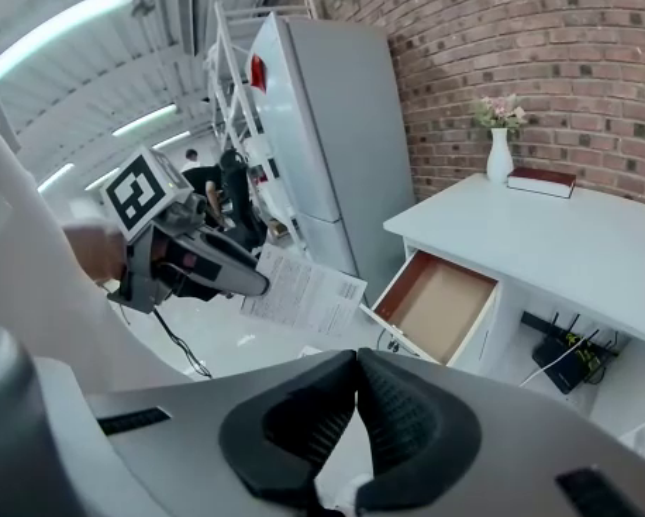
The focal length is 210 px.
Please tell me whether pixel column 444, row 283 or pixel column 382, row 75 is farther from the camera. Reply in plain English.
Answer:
That would be pixel column 382, row 75.
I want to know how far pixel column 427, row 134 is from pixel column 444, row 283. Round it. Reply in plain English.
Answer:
I get 0.86 meters.
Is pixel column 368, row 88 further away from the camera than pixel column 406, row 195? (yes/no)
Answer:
no
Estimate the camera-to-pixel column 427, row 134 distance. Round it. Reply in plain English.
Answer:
Somewhere near 0.99 meters.
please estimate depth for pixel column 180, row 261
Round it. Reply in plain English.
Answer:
0.20 meters, roughly.
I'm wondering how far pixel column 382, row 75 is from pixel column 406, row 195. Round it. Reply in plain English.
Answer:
I get 0.69 meters.
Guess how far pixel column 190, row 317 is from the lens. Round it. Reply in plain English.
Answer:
I'd estimate 2.13 meters.
